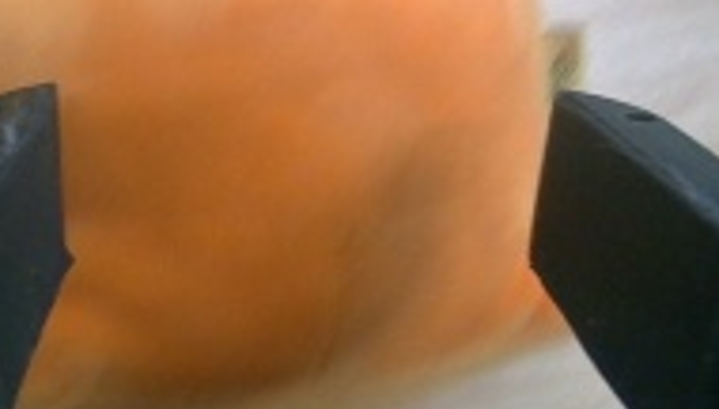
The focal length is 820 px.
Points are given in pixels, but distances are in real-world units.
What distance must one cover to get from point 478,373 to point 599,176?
0.347 feet

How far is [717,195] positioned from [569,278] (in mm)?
25

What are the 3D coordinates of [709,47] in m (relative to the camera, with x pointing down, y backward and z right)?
(-0.045, -0.243, 0.096)

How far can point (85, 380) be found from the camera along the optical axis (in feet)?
0.421

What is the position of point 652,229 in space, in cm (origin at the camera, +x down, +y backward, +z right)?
(0.2, -8.9, 2.9)

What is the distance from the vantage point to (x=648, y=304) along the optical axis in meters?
0.090

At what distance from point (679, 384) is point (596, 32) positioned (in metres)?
0.169

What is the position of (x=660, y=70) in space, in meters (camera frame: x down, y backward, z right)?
(-0.037, -0.237, 0.081)

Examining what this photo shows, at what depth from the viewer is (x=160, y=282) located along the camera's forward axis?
130mm

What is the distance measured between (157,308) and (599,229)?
6.8 cm

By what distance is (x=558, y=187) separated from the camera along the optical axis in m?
0.110

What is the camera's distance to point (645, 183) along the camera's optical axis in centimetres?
9.1

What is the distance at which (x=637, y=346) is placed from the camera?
92 millimetres

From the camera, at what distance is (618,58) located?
23.6 centimetres

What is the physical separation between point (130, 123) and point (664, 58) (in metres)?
0.169

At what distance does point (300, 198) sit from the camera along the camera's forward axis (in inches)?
5.22

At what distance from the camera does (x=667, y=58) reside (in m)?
0.239
